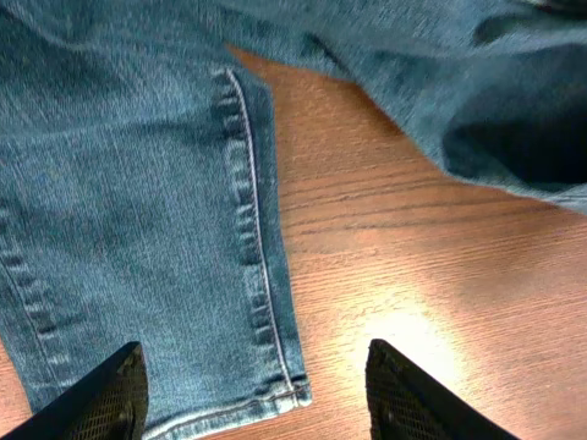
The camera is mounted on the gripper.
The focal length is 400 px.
Question: checking depth order, the spot at 379,386 or the spot at 394,198 nearer the camera?
Answer: The spot at 379,386 is nearer the lens.

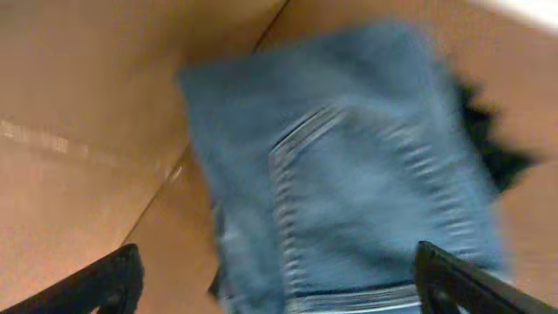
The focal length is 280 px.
Question: checking depth order, the spot at 126,180 or the spot at 330,58 nearer the camera?
Answer: The spot at 330,58 is nearer the lens.

